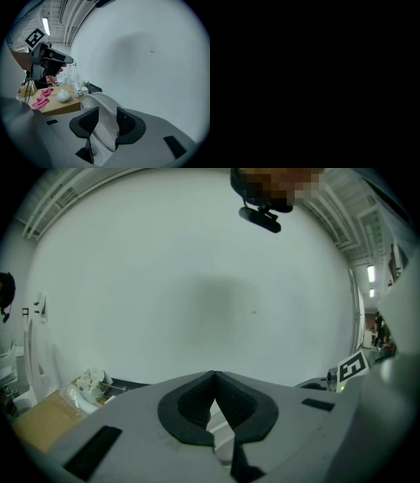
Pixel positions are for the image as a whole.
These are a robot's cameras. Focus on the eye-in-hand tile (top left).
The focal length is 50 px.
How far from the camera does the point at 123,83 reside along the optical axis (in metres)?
0.33

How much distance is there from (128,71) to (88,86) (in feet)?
1.46

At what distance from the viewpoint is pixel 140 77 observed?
0.25 metres

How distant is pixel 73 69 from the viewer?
4.688 feet

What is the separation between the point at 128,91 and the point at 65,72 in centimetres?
298.0

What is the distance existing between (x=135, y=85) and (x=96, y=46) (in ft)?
1.91

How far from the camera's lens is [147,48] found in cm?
18.7

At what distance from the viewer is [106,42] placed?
382 mm

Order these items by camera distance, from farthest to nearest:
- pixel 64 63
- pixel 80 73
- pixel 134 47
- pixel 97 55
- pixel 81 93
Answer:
pixel 80 73 → pixel 97 55 → pixel 81 93 → pixel 134 47 → pixel 64 63

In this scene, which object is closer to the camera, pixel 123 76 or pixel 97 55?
pixel 123 76

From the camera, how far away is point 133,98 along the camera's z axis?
0.29 meters

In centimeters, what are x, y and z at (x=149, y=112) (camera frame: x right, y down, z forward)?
(25.6, 17.7, 21.5)

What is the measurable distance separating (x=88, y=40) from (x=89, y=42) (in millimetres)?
68

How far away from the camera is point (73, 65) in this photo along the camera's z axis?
4.161ft

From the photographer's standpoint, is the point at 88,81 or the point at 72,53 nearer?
the point at 88,81

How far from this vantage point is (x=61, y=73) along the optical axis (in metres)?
2.19

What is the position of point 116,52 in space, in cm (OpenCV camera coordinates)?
(7.2, -23.1, 33.7)
